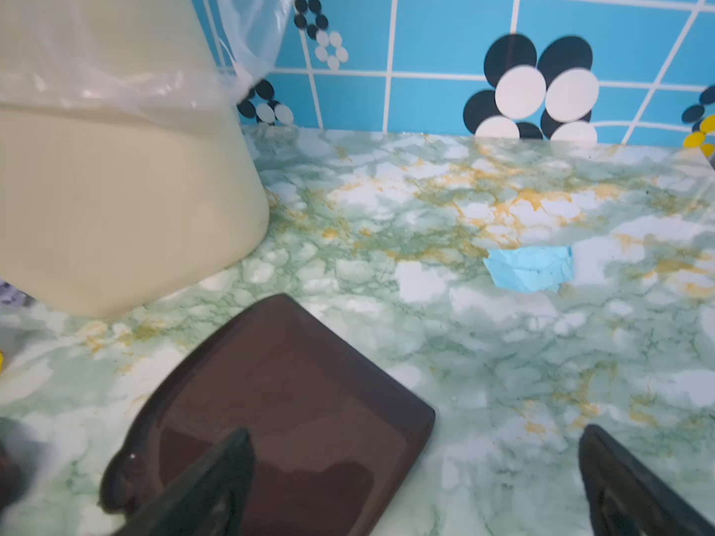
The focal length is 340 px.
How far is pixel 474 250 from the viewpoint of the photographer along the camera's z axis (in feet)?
0.963

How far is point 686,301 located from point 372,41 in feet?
1.252

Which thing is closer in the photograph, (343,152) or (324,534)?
(324,534)

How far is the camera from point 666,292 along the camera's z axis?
23.5 centimetres

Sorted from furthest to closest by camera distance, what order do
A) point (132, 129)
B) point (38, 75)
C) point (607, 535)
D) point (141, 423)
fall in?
point (141, 423)
point (132, 129)
point (38, 75)
point (607, 535)

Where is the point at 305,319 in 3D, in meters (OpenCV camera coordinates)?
(-0.038, 0.037, 0.279)

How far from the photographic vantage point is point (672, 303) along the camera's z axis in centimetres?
22.9

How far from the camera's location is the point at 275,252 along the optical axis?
0.331 meters

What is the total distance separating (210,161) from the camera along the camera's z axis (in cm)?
25.6

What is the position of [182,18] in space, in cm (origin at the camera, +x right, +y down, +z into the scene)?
(-9.6, -13.2, 20.1)

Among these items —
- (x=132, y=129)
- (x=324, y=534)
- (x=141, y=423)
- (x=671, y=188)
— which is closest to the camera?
(x=324, y=534)

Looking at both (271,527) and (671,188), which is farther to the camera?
(671,188)

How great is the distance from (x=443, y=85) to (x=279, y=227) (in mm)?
238

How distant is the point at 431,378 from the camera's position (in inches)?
9.20

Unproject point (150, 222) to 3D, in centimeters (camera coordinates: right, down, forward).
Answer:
(-14.2, -3.1, 26.3)

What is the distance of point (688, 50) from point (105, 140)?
49.1cm

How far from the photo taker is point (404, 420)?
21.8 cm

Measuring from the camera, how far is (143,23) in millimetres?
181

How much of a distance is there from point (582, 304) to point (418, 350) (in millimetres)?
136

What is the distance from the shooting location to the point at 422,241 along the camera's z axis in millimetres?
310

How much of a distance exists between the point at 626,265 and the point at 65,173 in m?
0.399

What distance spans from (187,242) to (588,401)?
0.312 meters

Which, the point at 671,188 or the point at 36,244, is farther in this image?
the point at 671,188
